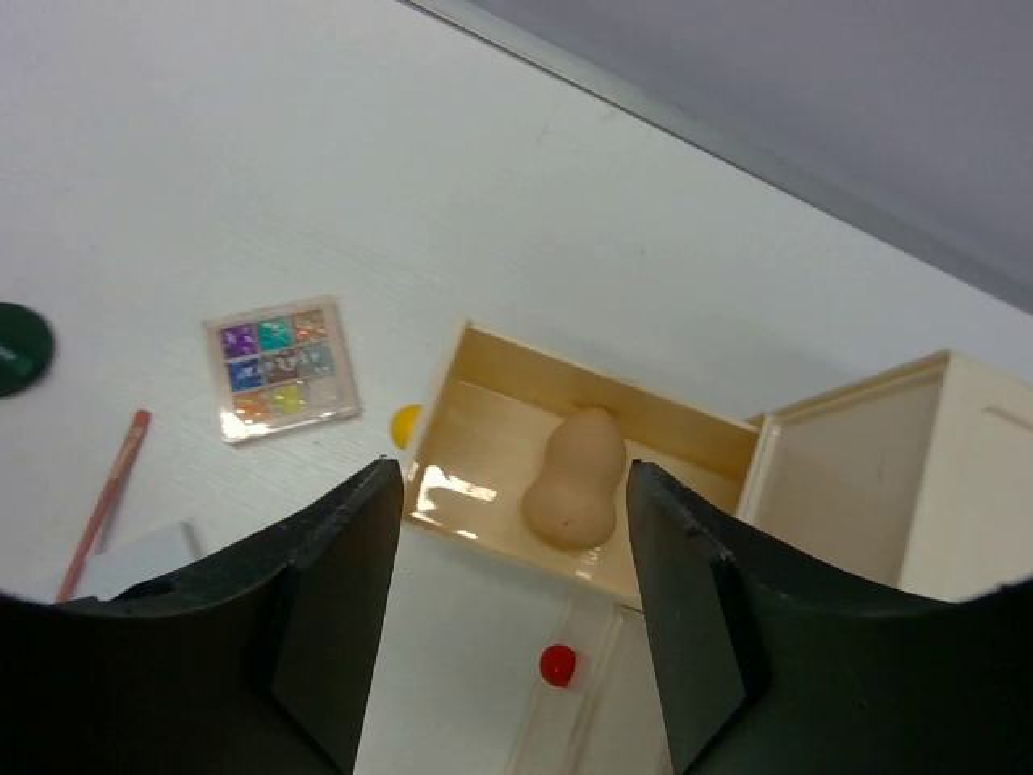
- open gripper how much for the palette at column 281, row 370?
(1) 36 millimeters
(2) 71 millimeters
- (2)
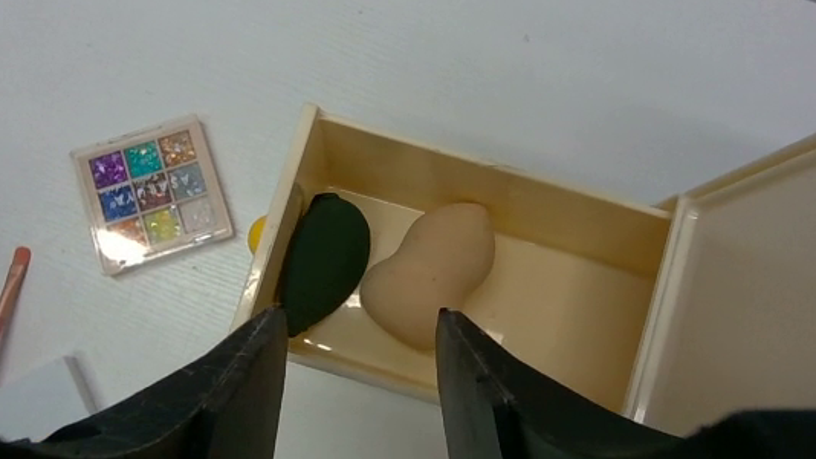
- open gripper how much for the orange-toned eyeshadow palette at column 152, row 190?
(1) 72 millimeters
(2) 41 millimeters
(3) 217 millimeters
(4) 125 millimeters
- (1)
